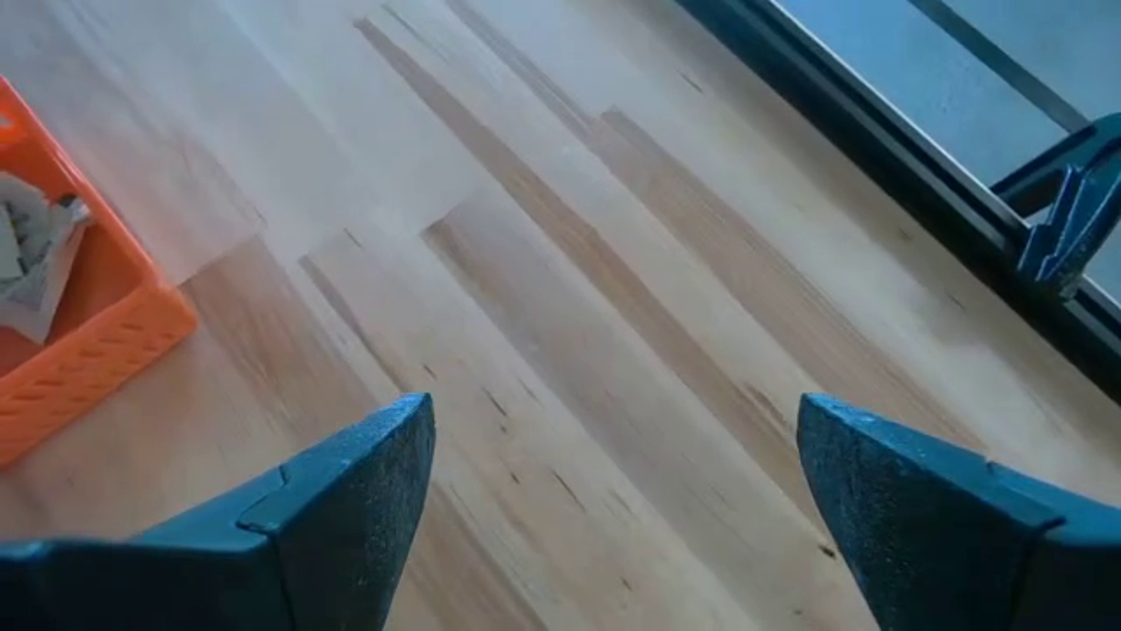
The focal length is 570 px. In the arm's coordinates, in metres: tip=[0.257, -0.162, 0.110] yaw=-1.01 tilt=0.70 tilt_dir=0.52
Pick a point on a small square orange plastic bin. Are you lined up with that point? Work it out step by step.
Small square orange plastic bin: pixel (126, 316)
Where the gripper would land, going straight down: (584, 468)
Error right in the image ≈ -0.150 m
Error up in the image ≈ 0.041 m
Image right, in the arm's axes = (cos(yaw), sin(yaw)) = (cos(-1.01), sin(-1.01)) = (0.532, -0.847)
Image up, in the arm's axes = (-sin(yaw), cos(yaw)) = (0.847, 0.532)
Move = error right × image right + error up × image up = -0.150 × (0.532, -0.847) + 0.041 × (0.847, 0.532) = (-0.045, 0.149) m
Target = tip + move = (0.257, -0.162) + (-0.045, 0.149) = (0.212, -0.013) m
Length of the move = √((-0.045)² + 0.149²) = 0.156 m
Lined up (within 0.02 m)? 0.156 ≥ 0.02, so no
